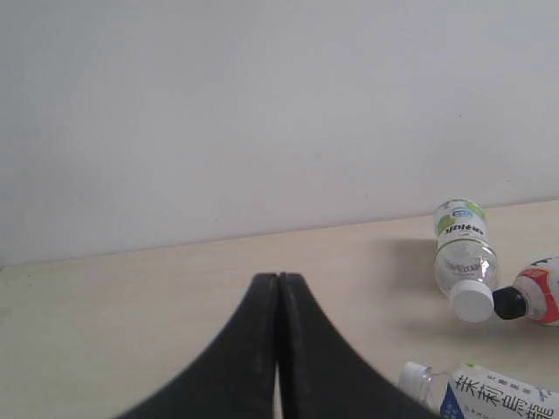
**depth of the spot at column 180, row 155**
The spot at column 180, row 155 is at a depth of 0.663 m.

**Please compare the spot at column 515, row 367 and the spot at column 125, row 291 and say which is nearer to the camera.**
From the camera's viewpoint, the closer of the spot at column 515, row 367 and the spot at column 125, row 291 is the spot at column 515, row 367.

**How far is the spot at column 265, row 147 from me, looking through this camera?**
The distance from the camera to the spot at column 265, row 147 is 0.670 m.

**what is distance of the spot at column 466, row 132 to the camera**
Seen from the camera, the spot at column 466, row 132 lies at a depth of 0.689 m.

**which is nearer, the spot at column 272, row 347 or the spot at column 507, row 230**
Between the spot at column 507, row 230 and the spot at column 272, row 347, the nearer to the camera turns out to be the spot at column 272, row 347.

